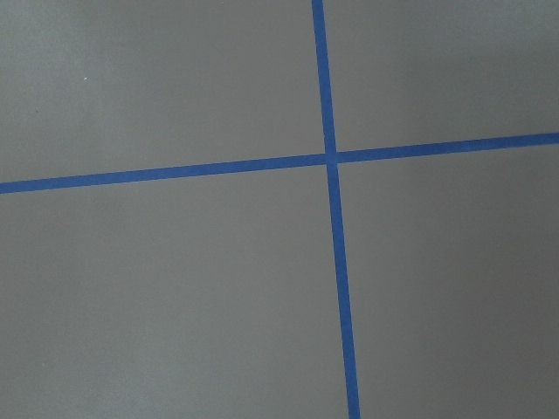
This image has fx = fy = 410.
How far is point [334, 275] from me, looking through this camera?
around 0.363 m
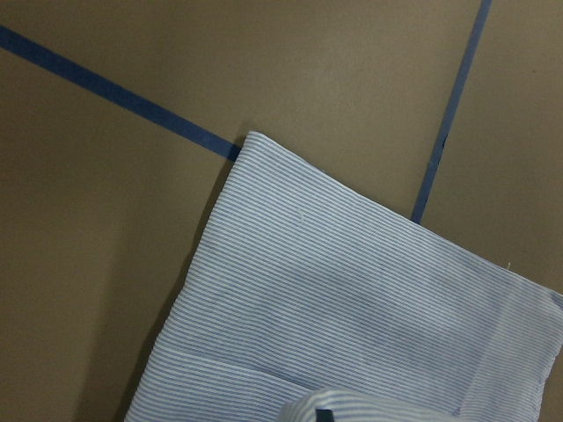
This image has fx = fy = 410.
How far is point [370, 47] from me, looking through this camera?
around 0.288 m
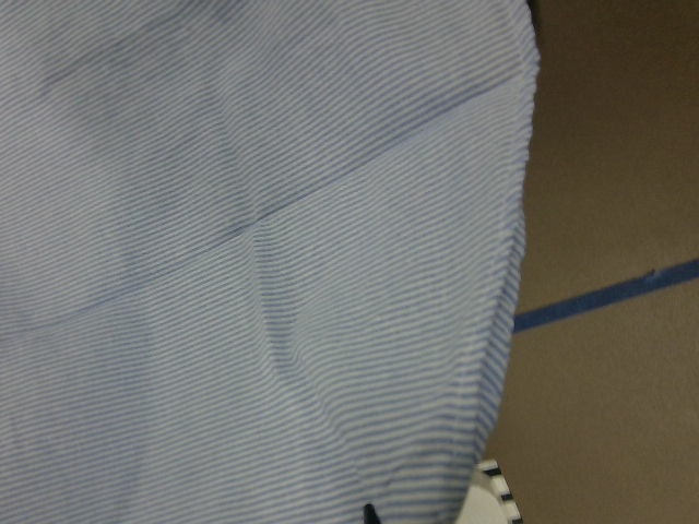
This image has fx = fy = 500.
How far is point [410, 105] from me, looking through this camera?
around 0.207 m
